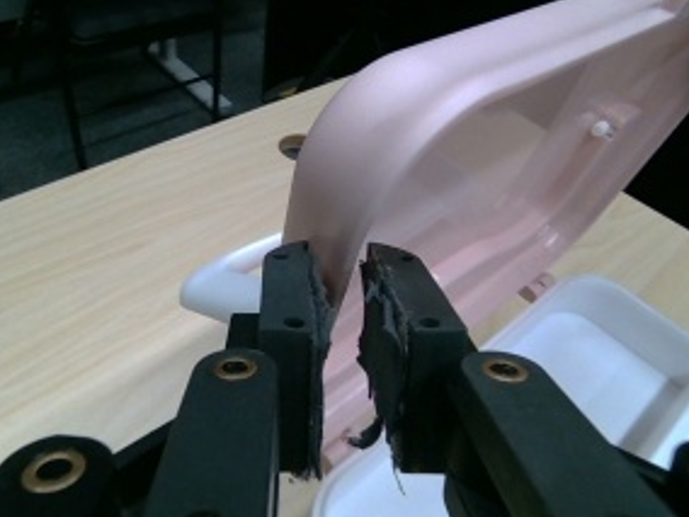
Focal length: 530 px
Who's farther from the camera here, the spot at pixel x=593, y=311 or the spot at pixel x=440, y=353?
The spot at pixel x=593, y=311.
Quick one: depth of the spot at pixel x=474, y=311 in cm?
28.3 cm.
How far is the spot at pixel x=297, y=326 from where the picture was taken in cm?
8.1 cm.
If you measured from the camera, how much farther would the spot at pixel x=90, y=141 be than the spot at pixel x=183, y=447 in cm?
140.5 cm.
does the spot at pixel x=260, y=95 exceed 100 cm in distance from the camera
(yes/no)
Yes.
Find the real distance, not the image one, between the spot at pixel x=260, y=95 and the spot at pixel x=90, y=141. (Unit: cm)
58.1 cm.
